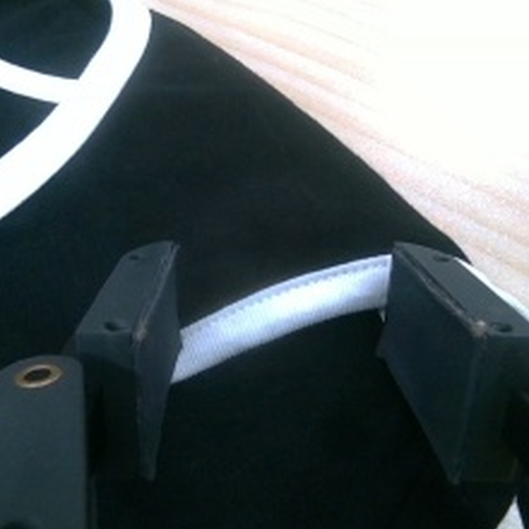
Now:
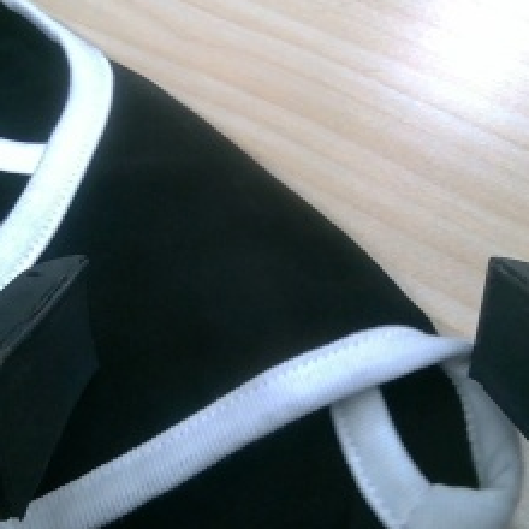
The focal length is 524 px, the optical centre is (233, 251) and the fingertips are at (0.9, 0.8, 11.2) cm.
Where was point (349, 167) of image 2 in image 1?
[365, 104]
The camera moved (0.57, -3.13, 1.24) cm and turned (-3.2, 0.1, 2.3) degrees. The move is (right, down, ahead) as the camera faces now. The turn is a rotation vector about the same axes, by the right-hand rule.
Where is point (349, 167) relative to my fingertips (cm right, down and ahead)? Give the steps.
Same point in image 1: (365, 104)
Lens distortion: small
Without the rotation = (365, 104) rotated by (3.2, -0.1, -2.3) degrees = (360, 67)
Shift in y = 67 − 167 = -100 px
Pixels from centre = 67 − 251 = -184 px
Depth = (focal length × move down − pixels from centre × move ahead) ÷ shift = (524 × (-3.13) − (-184) × 1.24) ÷ (-100) = (-1640.12 − (-228.16)) ÷ (-100) = -1411.96 ÷ (-100) = 14.1 cm
Right of the camera = (x − centre x) × depth ÷ focal length = (349 − 233) × 14.1 ÷ 524 = 3.1 cm
Down from the camera = (y − centre y) × depth ÷ focal length = (167 − 251) × 14.1 ÷ 524 = -2.3 cm
From the fingertips = (right, down, depth) − fingertips = (3.1, -2.3, 14.1) − (0.9, 0.8, 11.2) = (2.2, -3.1, 2.9) cm
Between the fingers? no
